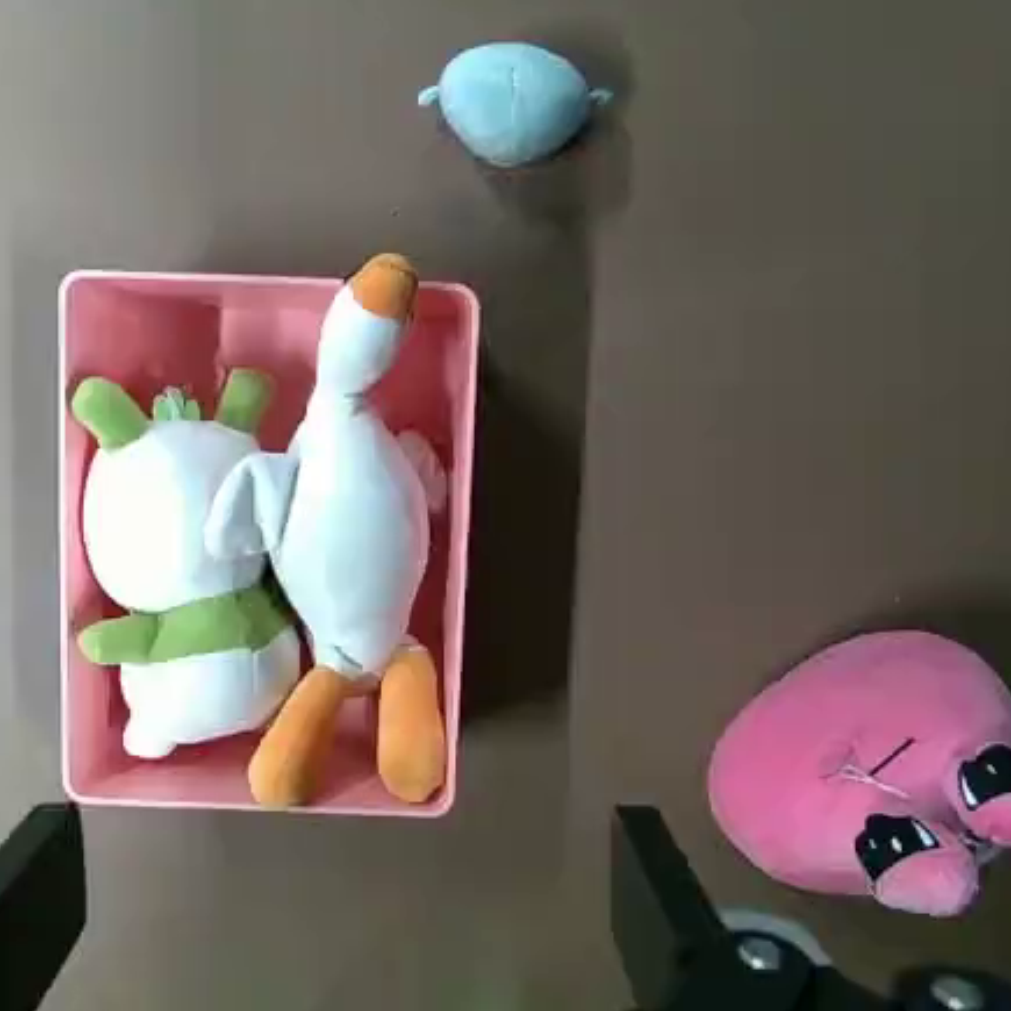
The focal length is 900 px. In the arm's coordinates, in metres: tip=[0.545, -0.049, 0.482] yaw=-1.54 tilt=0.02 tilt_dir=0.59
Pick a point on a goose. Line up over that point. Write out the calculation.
Goose: pixel (352, 519)
Spot straight below the gripper: (397, 523)
Gap right in the picture ≈ -0.027 m
Gap up in the picture ≈ 0.005 m
Picture right, in the arm's axes = (cos(yaw), sin(yaw)) = (cos(-1.54), sin(-1.54)) = (0.031, -1.000)
Picture up, in the arm's axes = (-sin(yaw), cos(yaw)) = (1.000, 0.031)
Move = gap right · picture right + gap up · picture up = -0.027 · (0.031, -1.000) + 0.005 · (1.000, 0.031) = (0.004, 0.027) m
Target = tip + move = (0.545, -0.049) + (0.004, 0.027) = (0.549, -0.022) m
Distance to move = √(0.004² + 0.027²) = 0.027 m
Lined up already (within 0.02 m)? 0.027 ≥ 0.02, so no
